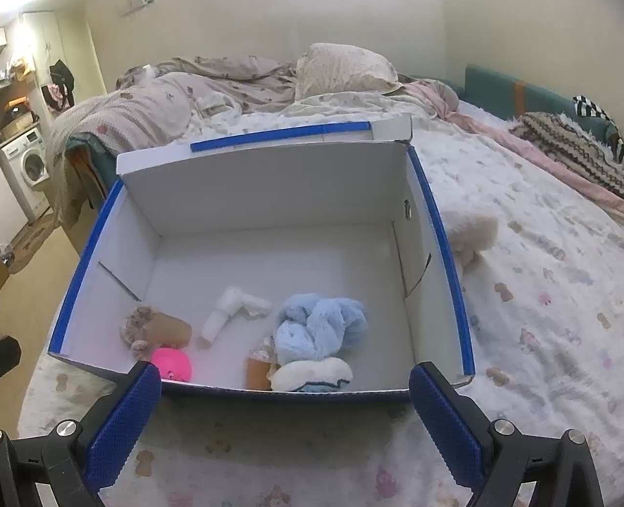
Which is at less depth: the spot at (436,43) or the spot at (357,333)? Reply in plain English.
The spot at (357,333) is closer to the camera.
Tell me the distance from the viewpoint to the blue-edged white cardboard box located at (270,176). Give it in mm. Reply in plain English.
320 mm or so.
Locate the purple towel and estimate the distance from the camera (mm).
I can't tell, because I don't see any purple towel.
Where in the image can you see a light blue fluffy cloth?
(319,324)
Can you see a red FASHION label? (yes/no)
No.
Give me the range from the camera to the spot at (300,446). Give it in mm. Reply in plain English.
It's about 220 mm away.
How far does the pink ball lie from the point of view of this shot? Give it in mm. Reply in plain English.
I'd estimate 256 mm.
